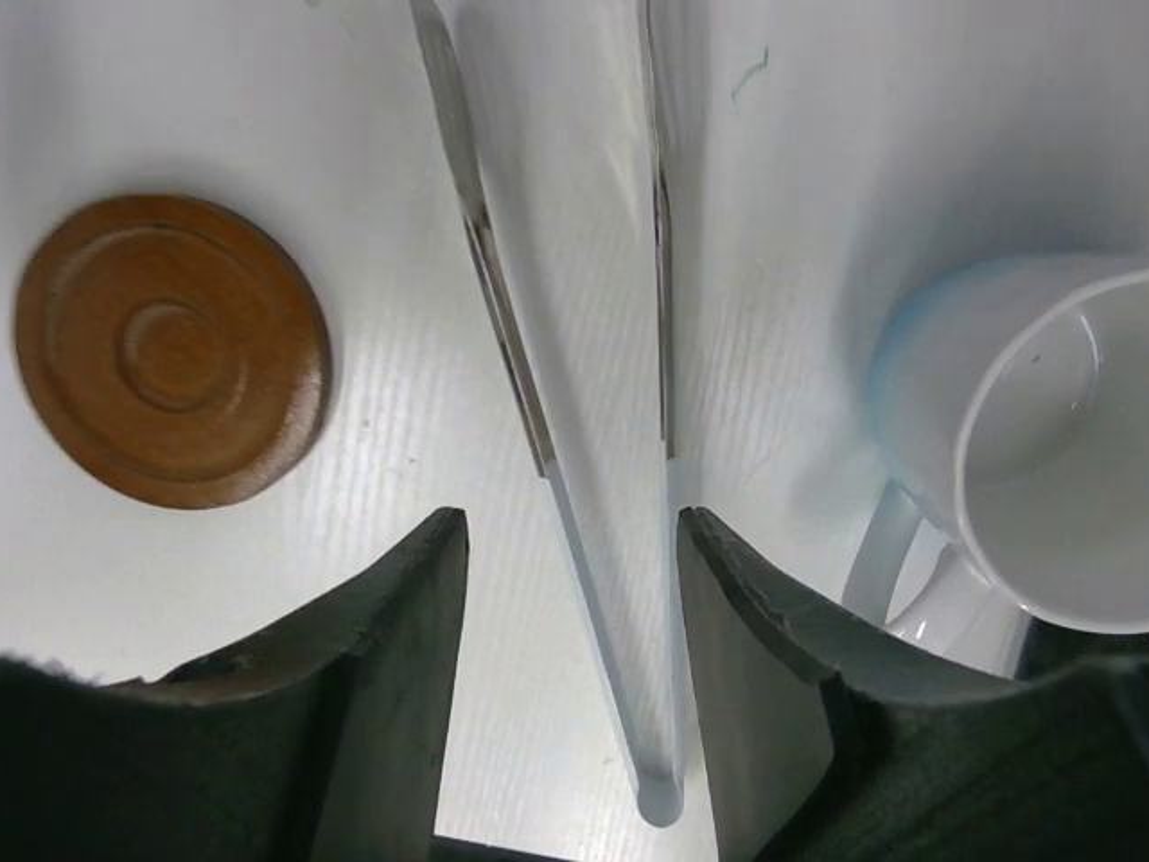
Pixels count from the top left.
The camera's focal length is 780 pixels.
The true width of the brown saucer at <167, 327> is 11.1 cm.
The brown saucer at <167, 327> appears at a camera distance of 26.4 cm.
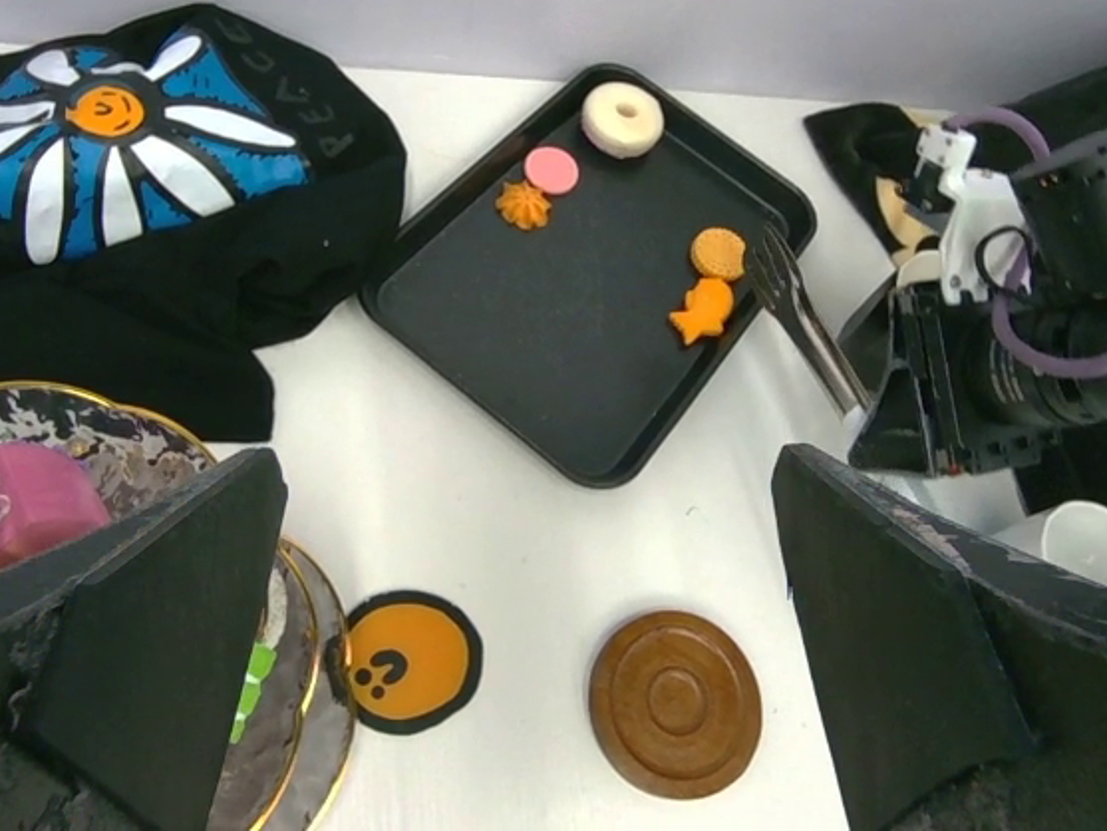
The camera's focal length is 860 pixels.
The true width of the black rectangular tray is 24.0 cm.
The black rectangular tray appears at a camera distance of 63.8 cm.
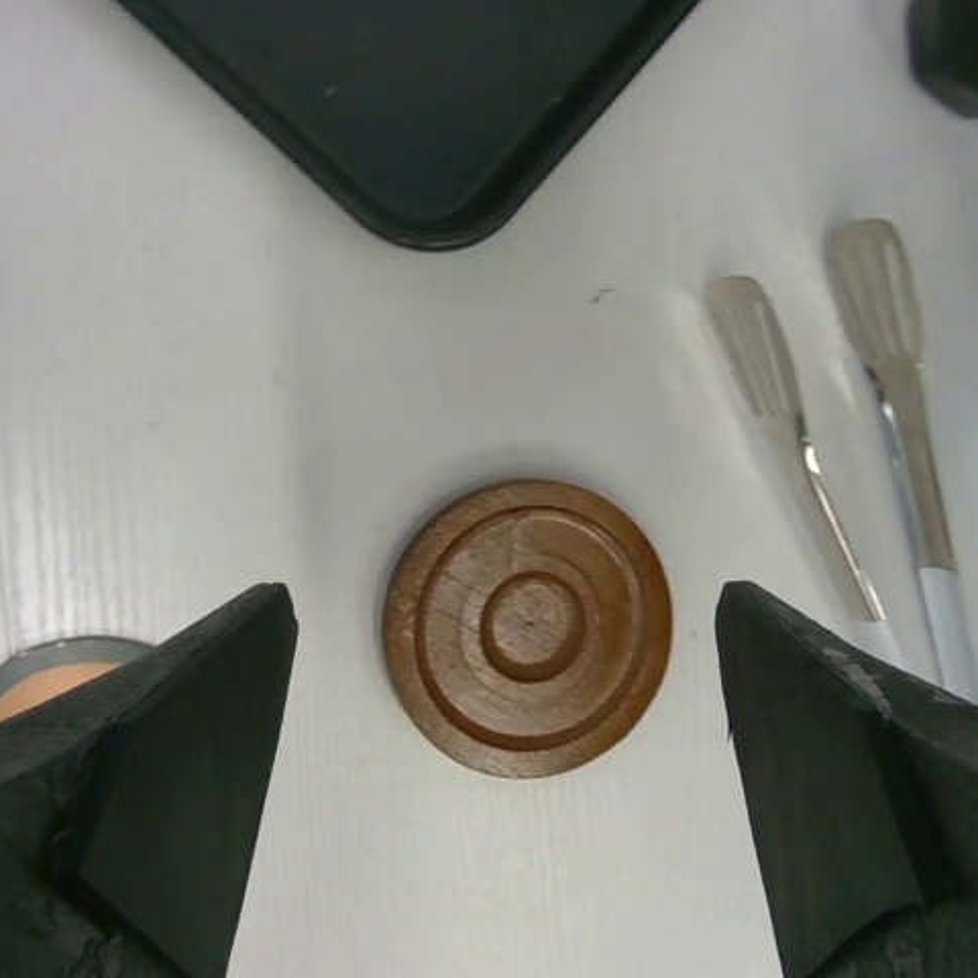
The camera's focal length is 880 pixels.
The brown saucer appears at a camera distance of 32.2 cm.
